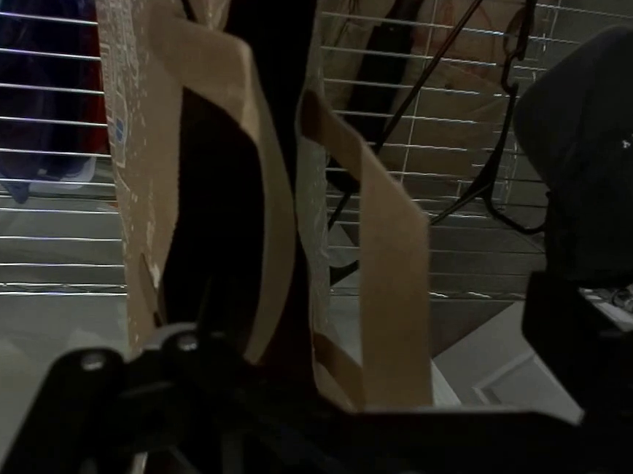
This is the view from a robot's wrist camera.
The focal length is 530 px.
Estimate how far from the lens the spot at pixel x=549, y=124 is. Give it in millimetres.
523
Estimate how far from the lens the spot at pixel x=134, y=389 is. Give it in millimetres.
108
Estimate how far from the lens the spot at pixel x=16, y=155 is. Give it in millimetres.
636
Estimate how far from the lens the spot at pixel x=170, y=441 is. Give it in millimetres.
114
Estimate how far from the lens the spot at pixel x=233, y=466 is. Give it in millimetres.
97
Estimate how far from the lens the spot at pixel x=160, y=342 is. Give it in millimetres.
114
